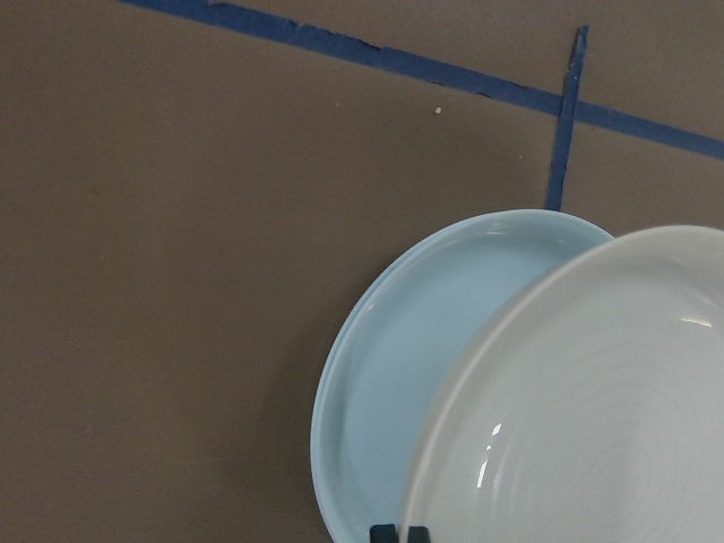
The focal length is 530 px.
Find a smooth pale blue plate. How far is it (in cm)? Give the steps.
Location: (396, 375)
Edge pixels: (315, 496), (529, 209)
Size in the image = sqrt((529 - 315)**2 + (496 - 209)**2) = 358 px
Real size ~ 15.4 cm
Depth = focal length * real size / size in the image = 530 * 15.4 / 358 = 22.8 cm
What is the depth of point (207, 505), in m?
0.217
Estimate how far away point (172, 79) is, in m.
0.197
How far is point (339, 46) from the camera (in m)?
0.216
